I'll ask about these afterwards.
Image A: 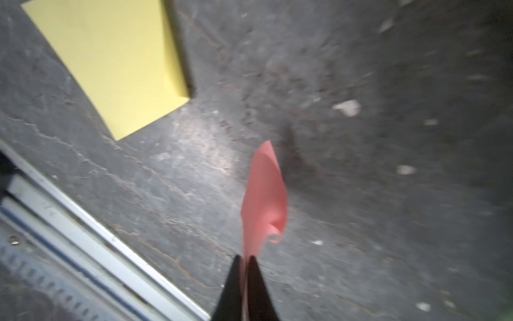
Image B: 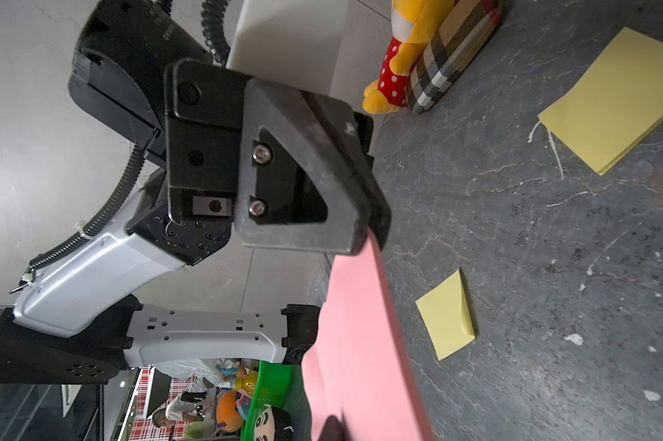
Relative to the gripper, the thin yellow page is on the right.
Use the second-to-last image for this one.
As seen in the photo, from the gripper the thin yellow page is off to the left.
